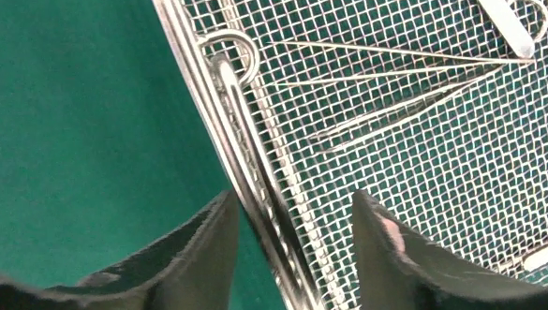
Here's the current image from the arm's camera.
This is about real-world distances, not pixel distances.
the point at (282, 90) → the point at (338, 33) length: 1.4 inches.
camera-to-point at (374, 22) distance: 7.1 inches.
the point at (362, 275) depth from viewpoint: 4.6 inches.
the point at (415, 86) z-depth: 7.7 inches.
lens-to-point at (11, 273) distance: 7.1 inches.
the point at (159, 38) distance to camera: 6.7 inches.
